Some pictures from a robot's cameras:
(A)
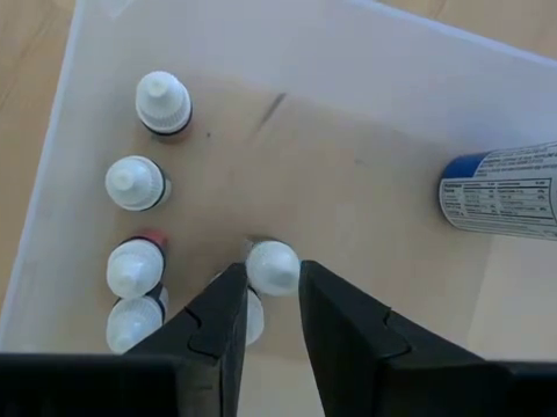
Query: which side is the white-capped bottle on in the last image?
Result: left
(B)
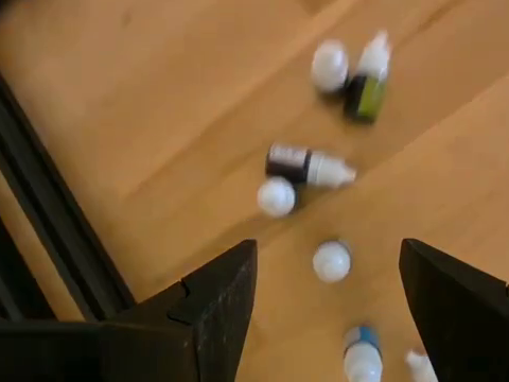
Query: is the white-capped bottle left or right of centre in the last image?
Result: right
